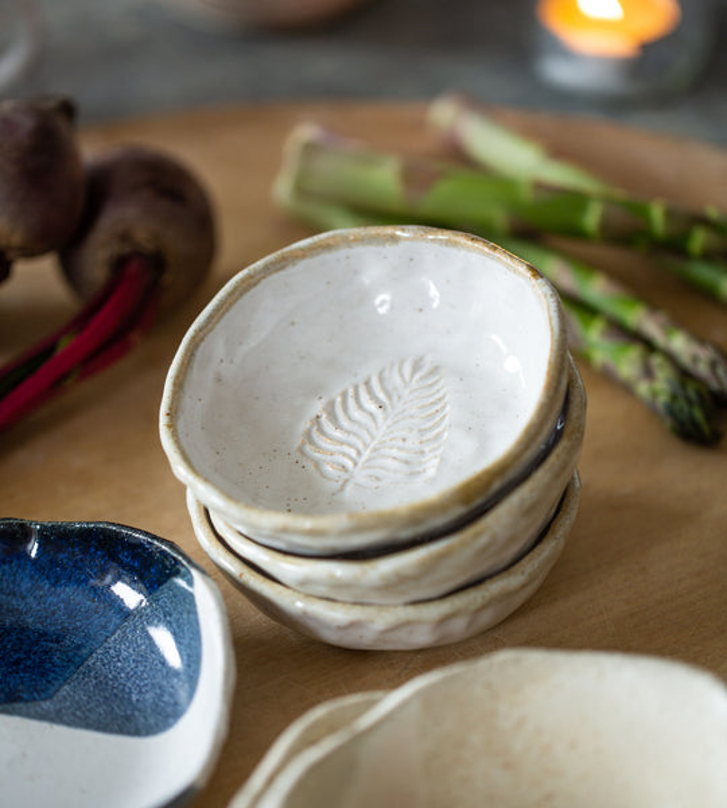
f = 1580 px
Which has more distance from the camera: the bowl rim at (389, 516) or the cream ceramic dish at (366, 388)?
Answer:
It would be the cream ceramic dish.
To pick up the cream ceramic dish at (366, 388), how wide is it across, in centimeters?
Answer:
It measures about 9.3 cm.
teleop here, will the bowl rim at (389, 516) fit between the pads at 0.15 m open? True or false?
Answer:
true
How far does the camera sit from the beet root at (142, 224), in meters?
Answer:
It's about 0.419 m away.
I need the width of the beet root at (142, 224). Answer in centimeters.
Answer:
Maybe 4.5 cm.
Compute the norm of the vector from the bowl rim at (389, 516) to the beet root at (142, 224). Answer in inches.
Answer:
Somewhere around 5.8 in.
